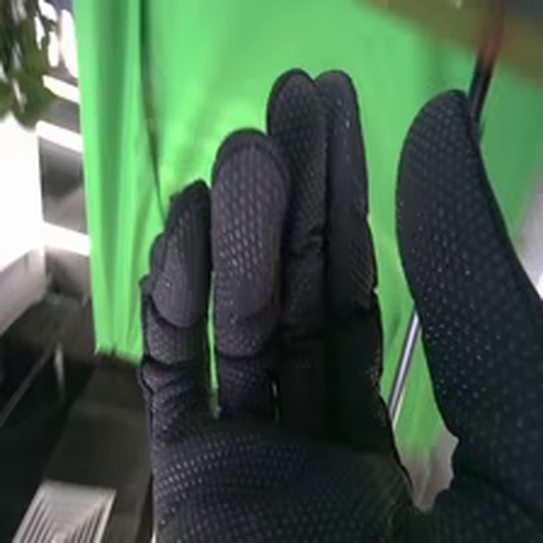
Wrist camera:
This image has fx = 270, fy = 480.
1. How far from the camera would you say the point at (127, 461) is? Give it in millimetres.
Roughly 1949 mm.
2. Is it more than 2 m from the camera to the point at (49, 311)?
Yes.
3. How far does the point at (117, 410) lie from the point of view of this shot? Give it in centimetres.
Somewhere near 216 cm.
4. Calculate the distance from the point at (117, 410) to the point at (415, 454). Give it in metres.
Estimated: 2.13 m.
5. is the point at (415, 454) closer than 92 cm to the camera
No.
